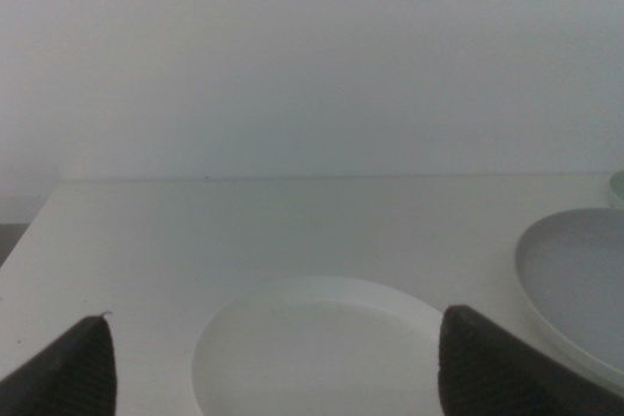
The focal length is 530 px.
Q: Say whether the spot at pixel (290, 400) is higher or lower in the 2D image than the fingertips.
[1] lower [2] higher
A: [1]
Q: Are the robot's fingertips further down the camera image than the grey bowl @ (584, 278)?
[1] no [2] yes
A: [2]
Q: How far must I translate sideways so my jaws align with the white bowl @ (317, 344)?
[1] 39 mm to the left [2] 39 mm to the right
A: [2]
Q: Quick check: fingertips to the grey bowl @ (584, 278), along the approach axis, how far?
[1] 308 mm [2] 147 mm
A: [1]
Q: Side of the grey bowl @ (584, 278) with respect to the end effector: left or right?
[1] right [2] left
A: [1]
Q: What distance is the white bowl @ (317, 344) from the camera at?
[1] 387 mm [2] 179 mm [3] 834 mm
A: [1]
